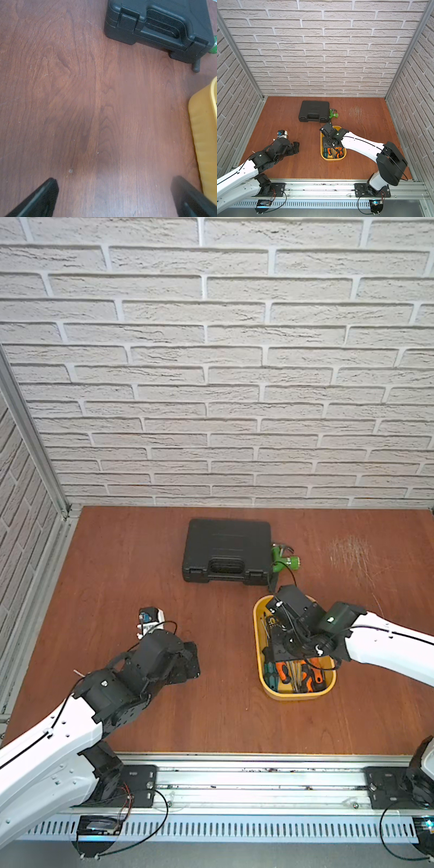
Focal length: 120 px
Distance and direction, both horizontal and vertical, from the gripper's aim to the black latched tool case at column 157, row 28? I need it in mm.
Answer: 87mm to the right; 118mm up
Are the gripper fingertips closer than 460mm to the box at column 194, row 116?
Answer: Yes
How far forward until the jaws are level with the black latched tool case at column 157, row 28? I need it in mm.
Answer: 238mm
